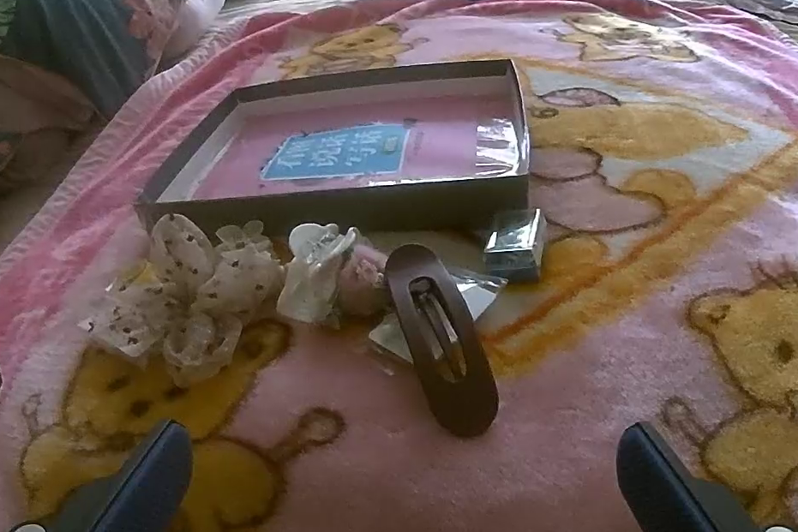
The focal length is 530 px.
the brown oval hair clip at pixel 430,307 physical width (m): 0.03
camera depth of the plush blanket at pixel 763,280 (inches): 11
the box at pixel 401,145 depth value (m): 0.44
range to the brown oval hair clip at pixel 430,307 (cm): 26
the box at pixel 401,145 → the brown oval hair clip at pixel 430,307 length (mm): 223
